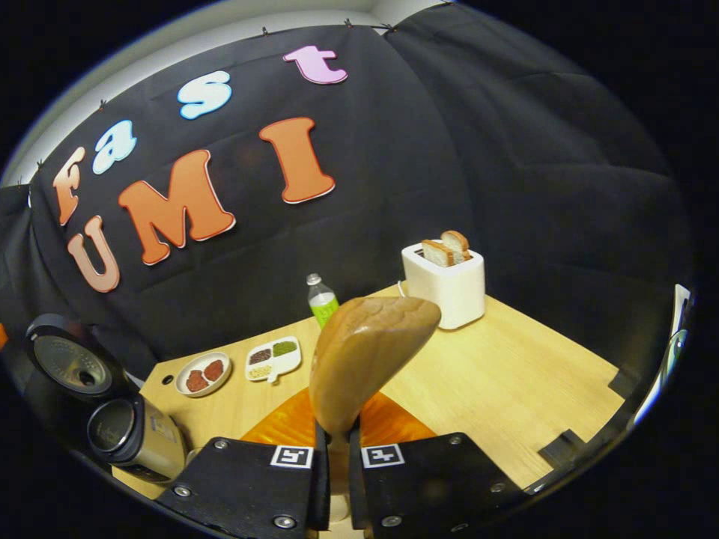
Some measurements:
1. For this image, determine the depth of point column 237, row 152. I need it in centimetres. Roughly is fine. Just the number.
56
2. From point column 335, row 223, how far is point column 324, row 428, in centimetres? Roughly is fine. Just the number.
68
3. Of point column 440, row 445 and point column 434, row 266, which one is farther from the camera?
point column 434, row 266
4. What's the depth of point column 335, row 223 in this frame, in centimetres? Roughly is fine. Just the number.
72
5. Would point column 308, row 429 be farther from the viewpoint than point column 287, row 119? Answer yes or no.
no
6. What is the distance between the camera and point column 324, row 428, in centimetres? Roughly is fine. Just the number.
8
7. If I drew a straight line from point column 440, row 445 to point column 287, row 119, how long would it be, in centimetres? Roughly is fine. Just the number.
82
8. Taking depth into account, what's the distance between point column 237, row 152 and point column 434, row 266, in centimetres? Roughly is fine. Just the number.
64
